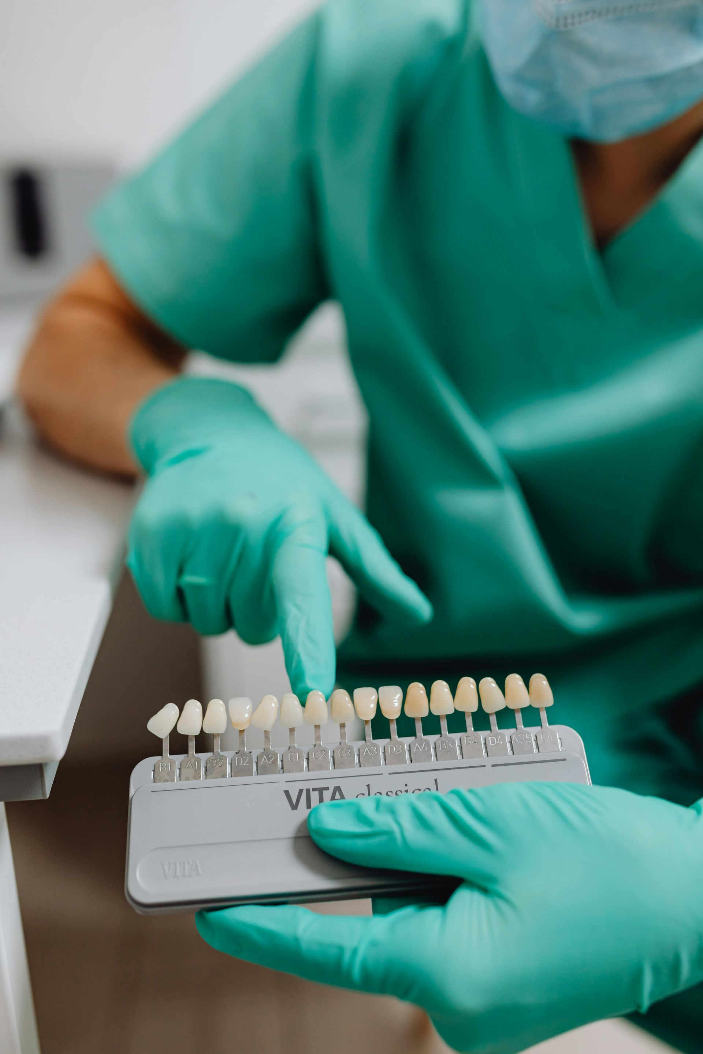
Operator: Depth-wise, the green latex glove located at (248, 529) or the white plastic shade guide case: which comes first?
Robot: white plastic shade guide case
Operator: Farther one, point (130, 357) or point (312, 609)?
Robot: point (130, 357)
Operator: camera to point (70, 621) distance pls
Answer in cm. Just the number.
Robot: 50.0
Operator: Give me the depth of point (253, 748). Answer in cm. Just the number.
Robot: 45.1
